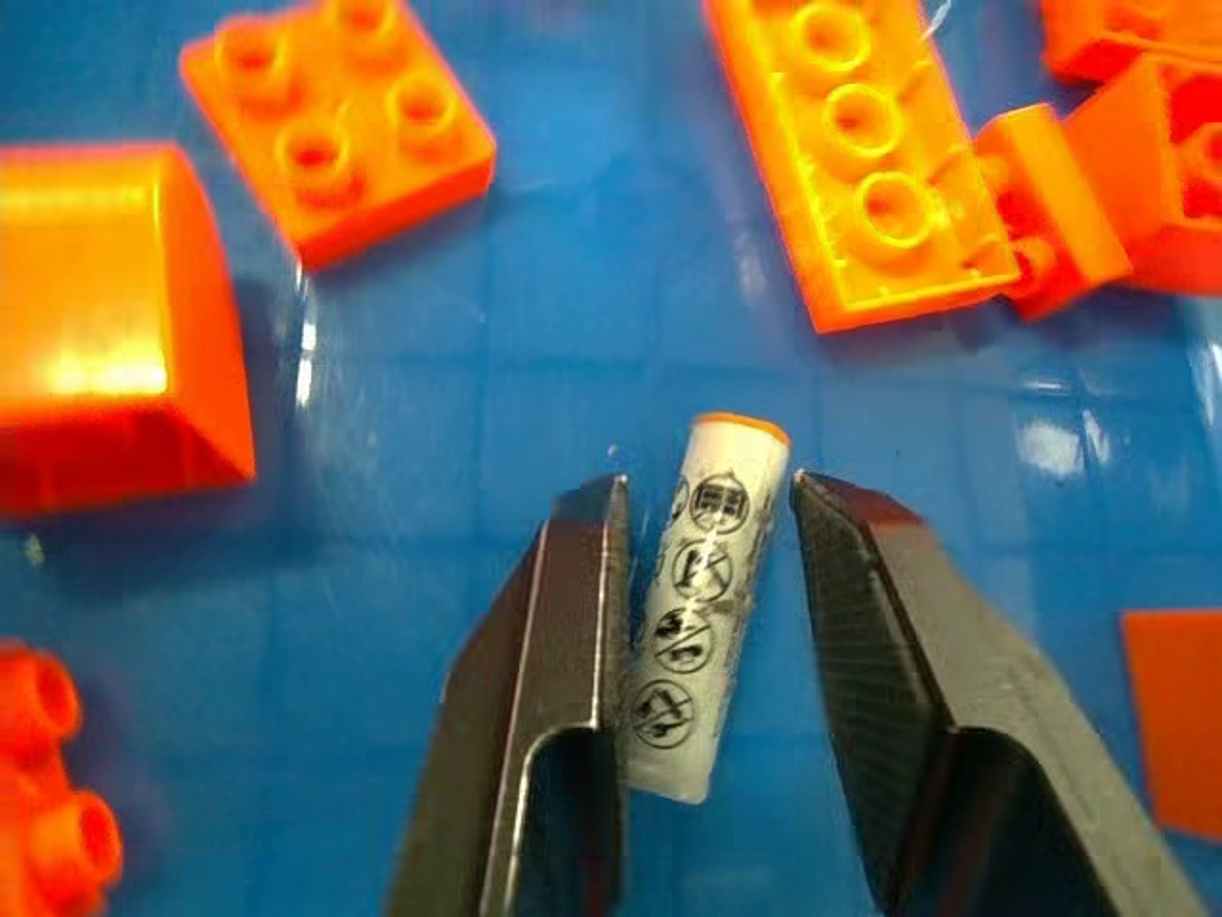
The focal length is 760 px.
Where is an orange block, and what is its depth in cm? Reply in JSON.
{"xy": [346, 119], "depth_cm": 10.3}
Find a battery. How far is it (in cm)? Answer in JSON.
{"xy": [722, 507], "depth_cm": 9.7}
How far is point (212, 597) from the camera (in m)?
0.10
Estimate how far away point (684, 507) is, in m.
0.10
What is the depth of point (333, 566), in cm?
10.1
